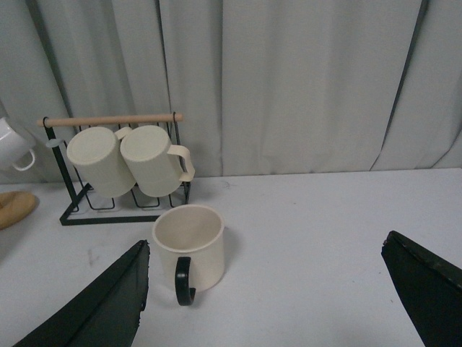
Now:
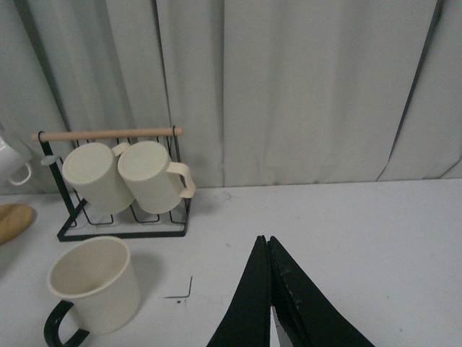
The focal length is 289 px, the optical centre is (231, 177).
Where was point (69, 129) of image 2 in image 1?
[73, 116]
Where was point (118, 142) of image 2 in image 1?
[119, 127]
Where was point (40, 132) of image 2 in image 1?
[44, 118]
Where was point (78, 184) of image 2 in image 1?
[81, 165]
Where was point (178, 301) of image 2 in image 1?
hidden
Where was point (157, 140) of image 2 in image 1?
[158, 125]
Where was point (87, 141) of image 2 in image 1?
[90, 126]
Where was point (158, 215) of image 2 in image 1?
[158, 200]
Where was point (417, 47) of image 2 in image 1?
[406, 38]
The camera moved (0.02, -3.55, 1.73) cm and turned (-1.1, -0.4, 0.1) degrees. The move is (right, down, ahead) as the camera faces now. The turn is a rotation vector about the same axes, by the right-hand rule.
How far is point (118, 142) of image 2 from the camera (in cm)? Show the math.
Match in image 1: (119, 127)
Lens distortion: small
With the camera's turn undone = (119, 127) rotated by (1.1, 0.4, -0.1) degrees = (121, 122)
Shift in y = 122 - 142 = -20 px
Pixels from centre = 122 - 177 = -55 px
Depth = (focal length · move down - pixels from centre · move ahead) / shift = (289 · (-3.55) - (-55) · 1.73) / (-20) = (-1025.95 - (-95.15)) / (-20) = -930.8 / (-20) = 46.5 cm
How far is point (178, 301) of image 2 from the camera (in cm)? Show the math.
Match in image 1: hidden, so can't triangulate
Depth by eye ≈ 39.3 cm
